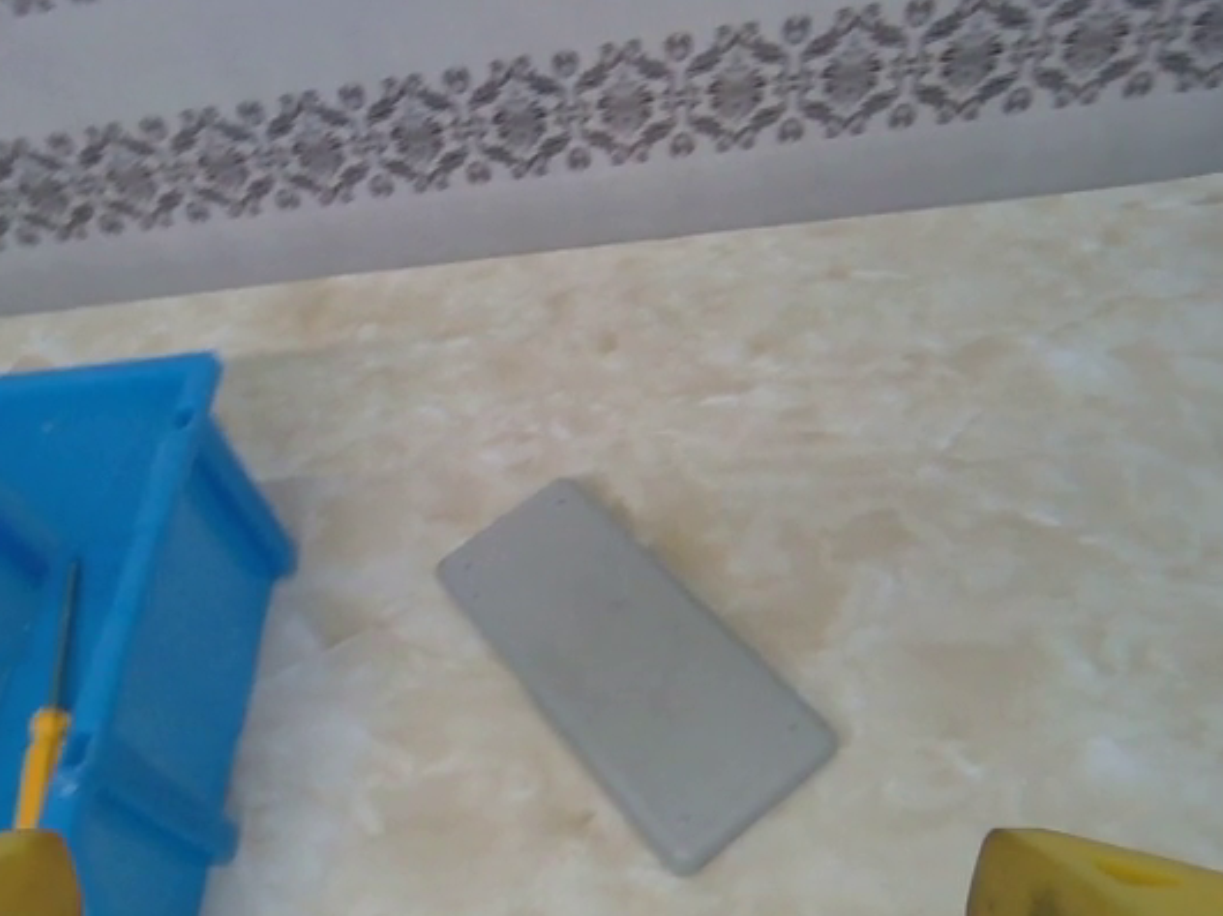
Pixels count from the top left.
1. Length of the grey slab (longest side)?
6.7 inches
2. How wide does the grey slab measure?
3.1 inches
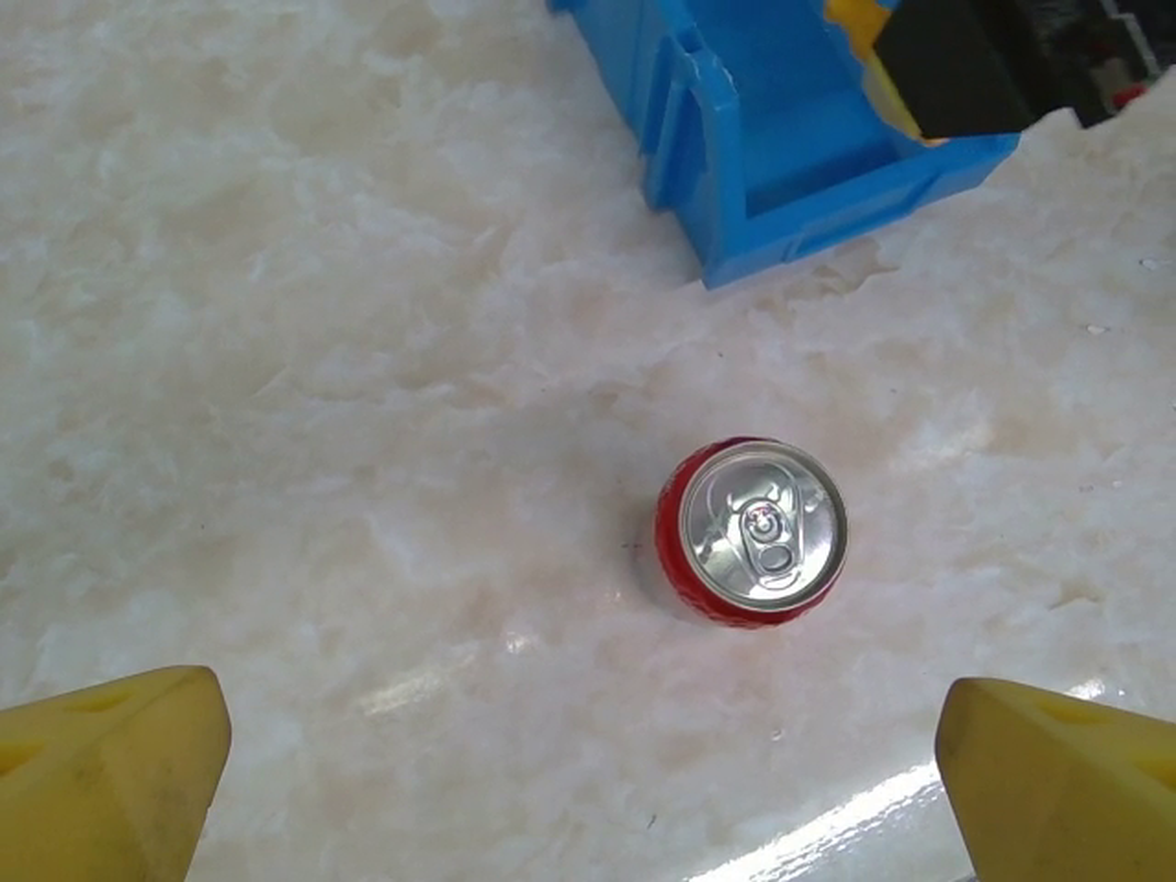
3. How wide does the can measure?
2.5 inches
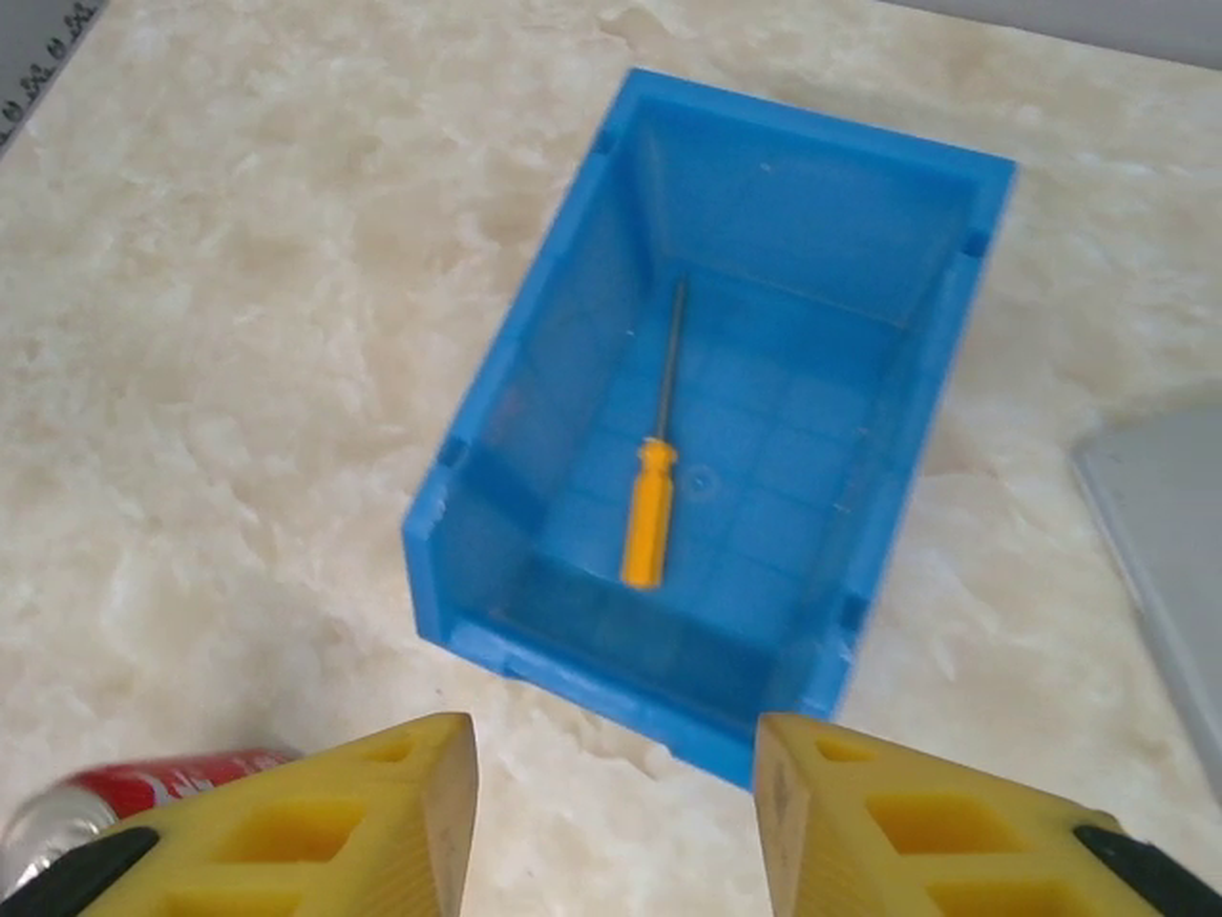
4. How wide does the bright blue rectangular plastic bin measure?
5.9 inches
